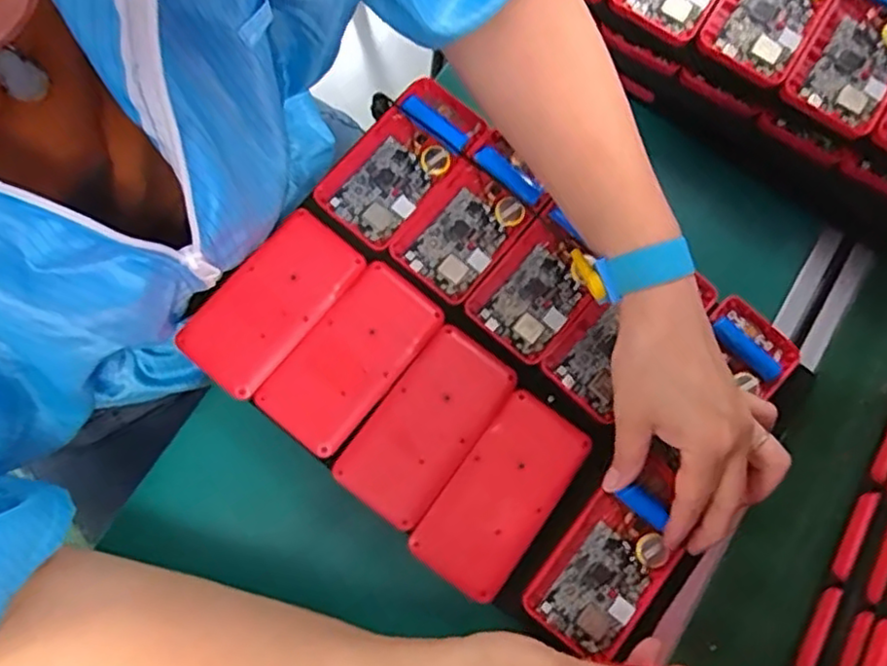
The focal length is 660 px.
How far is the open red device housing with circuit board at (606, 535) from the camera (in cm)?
41.1
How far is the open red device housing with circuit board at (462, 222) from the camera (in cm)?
44.7
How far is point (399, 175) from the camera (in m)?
0.449
